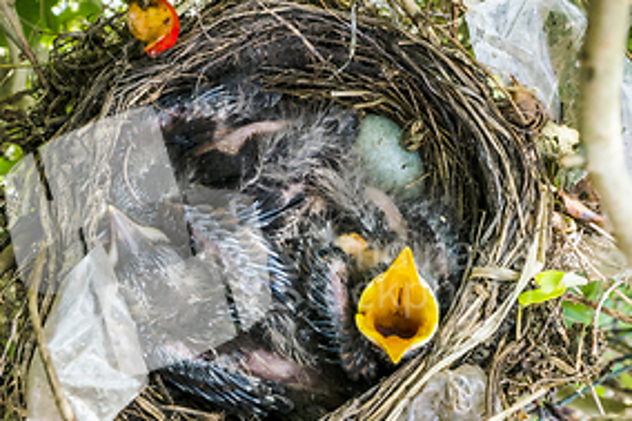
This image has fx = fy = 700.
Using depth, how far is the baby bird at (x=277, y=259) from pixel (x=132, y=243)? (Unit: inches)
Looks like 2 inches.
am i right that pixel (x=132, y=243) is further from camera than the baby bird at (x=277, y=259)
no
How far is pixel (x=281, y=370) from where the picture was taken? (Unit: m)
Around 0.20 meters.
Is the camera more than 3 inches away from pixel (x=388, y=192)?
yes
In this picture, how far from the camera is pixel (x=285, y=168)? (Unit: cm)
It's about 22 centimeters away.
